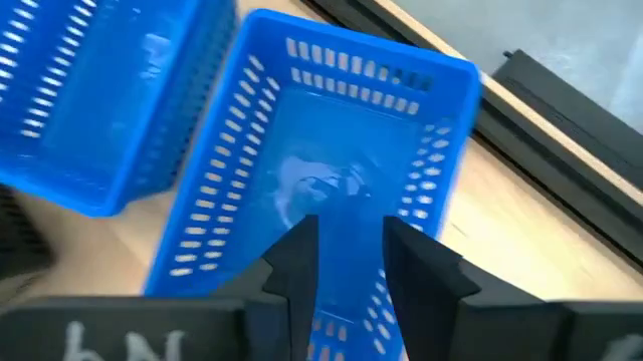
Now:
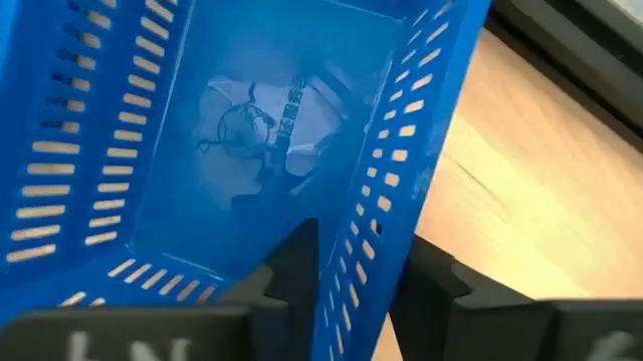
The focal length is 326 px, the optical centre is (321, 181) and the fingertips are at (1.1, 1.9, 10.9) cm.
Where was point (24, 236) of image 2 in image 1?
[179, 259]
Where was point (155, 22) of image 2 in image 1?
[263, 113]
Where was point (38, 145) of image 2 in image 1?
[197, 202]
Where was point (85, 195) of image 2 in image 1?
[208, 235]
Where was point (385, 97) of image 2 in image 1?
[403, 178]
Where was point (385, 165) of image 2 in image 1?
[411, 220]
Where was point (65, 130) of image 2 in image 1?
[208, 192]
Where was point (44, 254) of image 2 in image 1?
[185, 273]
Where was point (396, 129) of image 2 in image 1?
[417, 198]
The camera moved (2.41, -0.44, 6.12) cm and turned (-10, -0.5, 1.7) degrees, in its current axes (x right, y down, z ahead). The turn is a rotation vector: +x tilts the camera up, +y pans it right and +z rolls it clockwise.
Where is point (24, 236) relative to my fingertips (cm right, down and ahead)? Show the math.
In image 1: (179, 259)
Lens distortion: small
Corrected for the turn = (179, 259) rotated by (10, 0.5, -1.7) degrees = (188, 204)
Shift in x = 188 - 24 = 164 px
Pixels from centre = 188 - 321 = -133 px
Depth = (focal length * move right - pixels from centre * move ahead) / shift = (326 * 2.41 - (-133) * 6.12) / 164 = (785.66 - (-813.96)) / 164 = 1599.62 / 164 = 9.8 cm
Right of the camera = (x - centre x) * depth / focal length = (24 - 321) * 9.8 / 326 = -8.9 cm
Down from the camera = (y - centre y) * depth / focal length = (236 - 181) * 9.8 / 326 = 1.7 cm
From the fingertips = (right, down, depth) - fingertips = (-8.9, 1.7, 9.8) - (1.1, 1.9, 10.9) = (-10.0, -0.2, -1.1) cm
Between the fingers? no
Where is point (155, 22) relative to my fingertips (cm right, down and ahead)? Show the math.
In image 1: (263, 113)
Lens distortion: small
Corrected for the turn = (263, 113) rotated by (10, 0.5, -1.7) degrees = (260, 53)
Shift in x = 260 - 155 = 105 px
Pixels from centre = 260 - 321 = -61 px
Depth = (focal length * move right - pixels from centre * move ahead) / shift = (326 * 2.41 - (-61) * 6.12) / 105 = (785.66 - (-373.32)) / 105 = 1158.98 / 105 = 11.0 cm
Right of the camera = (x - centre x) * depth / focal length = (155 - 321) * 11.0 / 326 = -5.6 cm
Down from the camera = (y - centre y) * depth / focal length = (22 - 181) * 11.0 / 326 = -5.4 cm
From the fingertips = (right, down, depth) - fingertips = (-5.6, -5.4, 11.0) - (1.1, 1.9, 10.9) = (-6.7, -7.3, 0.1) cm
Between the fingers? no
